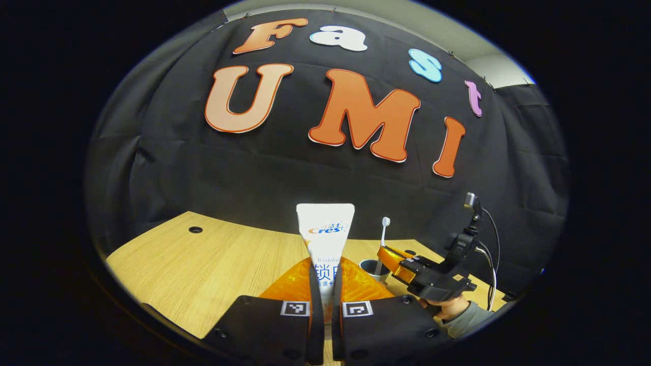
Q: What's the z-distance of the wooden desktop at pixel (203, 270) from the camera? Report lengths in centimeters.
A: Around 31.0 centimeters
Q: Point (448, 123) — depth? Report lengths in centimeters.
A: Around 54.6 centimeters
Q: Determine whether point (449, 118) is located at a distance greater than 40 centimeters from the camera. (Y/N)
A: Y
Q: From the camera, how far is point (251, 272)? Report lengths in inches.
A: Around 15.1 inches
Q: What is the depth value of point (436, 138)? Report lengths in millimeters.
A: Around 564 millimeters
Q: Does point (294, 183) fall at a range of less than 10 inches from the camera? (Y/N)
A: N
